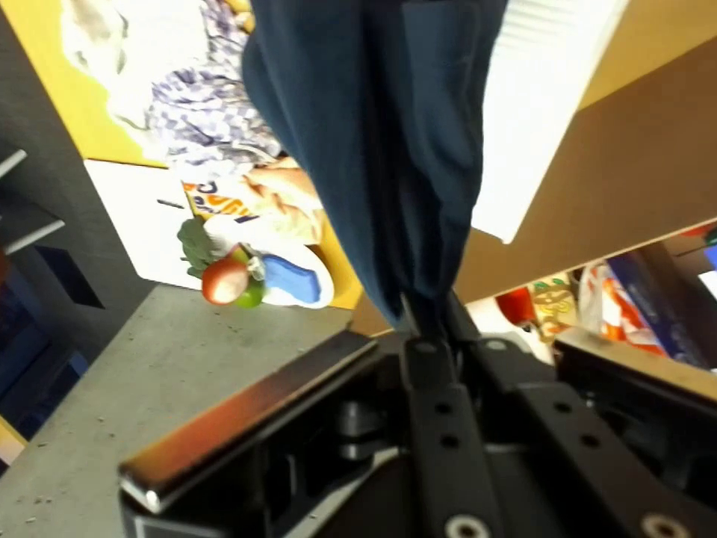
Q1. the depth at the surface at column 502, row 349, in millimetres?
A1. 129 mm.

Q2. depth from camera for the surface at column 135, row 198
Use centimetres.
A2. 97.1 cm.

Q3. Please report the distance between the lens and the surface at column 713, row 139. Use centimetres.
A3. 42.1 cm.

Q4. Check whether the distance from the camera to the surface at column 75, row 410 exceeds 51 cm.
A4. Yes.

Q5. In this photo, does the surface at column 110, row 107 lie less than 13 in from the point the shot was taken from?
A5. No.

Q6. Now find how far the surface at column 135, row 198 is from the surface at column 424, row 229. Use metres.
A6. 0.921 m.

